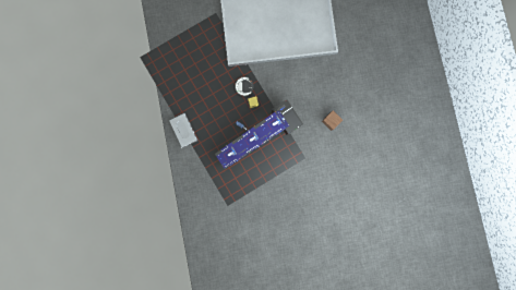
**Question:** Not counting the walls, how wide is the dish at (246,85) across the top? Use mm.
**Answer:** 40 mm

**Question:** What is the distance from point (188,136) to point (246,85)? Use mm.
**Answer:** 215 mm

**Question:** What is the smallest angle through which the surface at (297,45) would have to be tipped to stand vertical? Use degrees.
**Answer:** 90°

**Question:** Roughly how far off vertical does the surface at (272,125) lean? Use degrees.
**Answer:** 68°

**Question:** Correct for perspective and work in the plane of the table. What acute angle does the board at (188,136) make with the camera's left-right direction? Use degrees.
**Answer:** 64°

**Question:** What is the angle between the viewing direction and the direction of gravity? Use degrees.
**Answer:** 3°

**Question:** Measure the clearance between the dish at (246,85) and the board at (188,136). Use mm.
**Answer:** 157 mm

